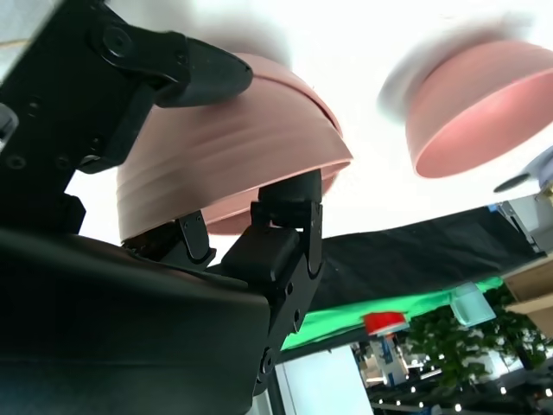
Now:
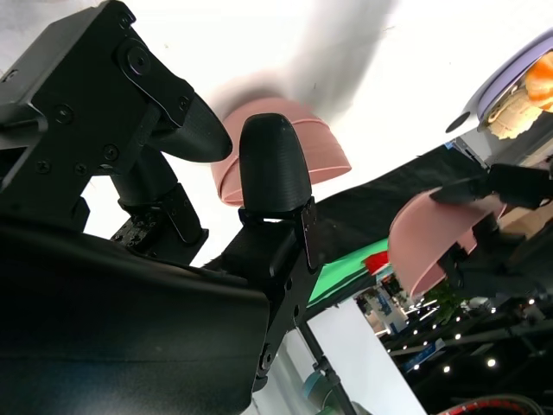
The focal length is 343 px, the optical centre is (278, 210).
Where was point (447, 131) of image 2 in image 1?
[495, 191]
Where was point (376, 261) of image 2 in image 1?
[377, 320]
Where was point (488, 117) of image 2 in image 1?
[551, 186]
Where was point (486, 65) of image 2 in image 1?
out of view
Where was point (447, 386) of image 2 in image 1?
out of view
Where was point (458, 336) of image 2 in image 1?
[458, 408]
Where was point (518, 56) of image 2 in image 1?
out of view
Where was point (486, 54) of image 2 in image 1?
out of view
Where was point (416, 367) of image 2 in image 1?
out of view
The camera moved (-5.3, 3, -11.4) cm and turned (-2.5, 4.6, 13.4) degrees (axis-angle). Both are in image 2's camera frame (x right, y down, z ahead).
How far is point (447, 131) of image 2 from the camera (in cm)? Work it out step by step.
Same point in image 1: (495, 191)
Lens distortion: small
With the camera's turn undone = (495, 191) rotated by (2.5, -4.6, -13.4) degrees = (448, 132)
Disparity in x = 448 - 447 = 1 px, too small to triangulate
Depth ≈ 71.8 cm
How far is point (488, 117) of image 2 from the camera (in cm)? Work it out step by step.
Same point in image 1: (551, 186)
Lens distortion: small
With the camera's turn undone = (551, 186) rotated by (2.5, -4.6, -13.4) degrees = (497, 116)
Disparity in x = 497 - 488 = 9 px, too small to triangulate
Depth ≈ 65.8 cm
